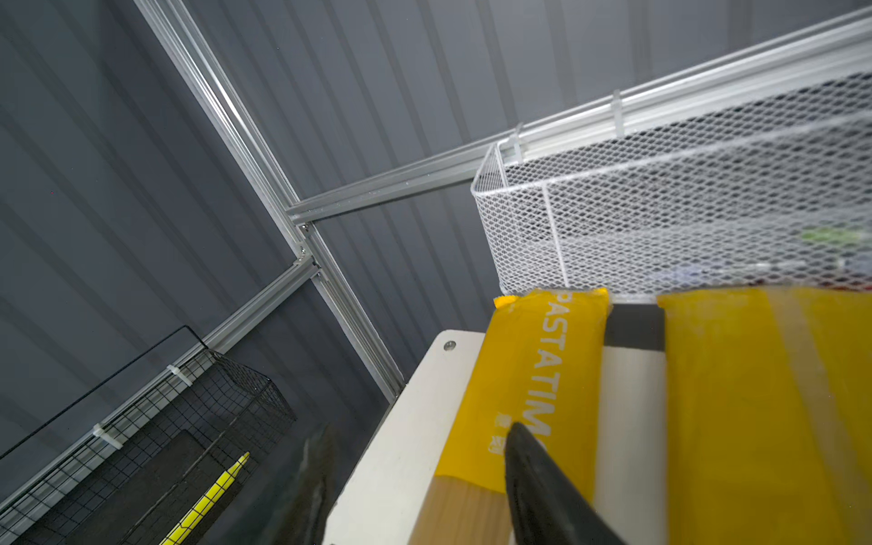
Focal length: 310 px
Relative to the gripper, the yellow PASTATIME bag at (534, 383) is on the right.
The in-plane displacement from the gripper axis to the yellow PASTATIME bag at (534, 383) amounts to 6.9 centimetres right and 5.2 centimetres down.
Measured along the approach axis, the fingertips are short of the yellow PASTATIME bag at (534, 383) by 7.0 centimetres.
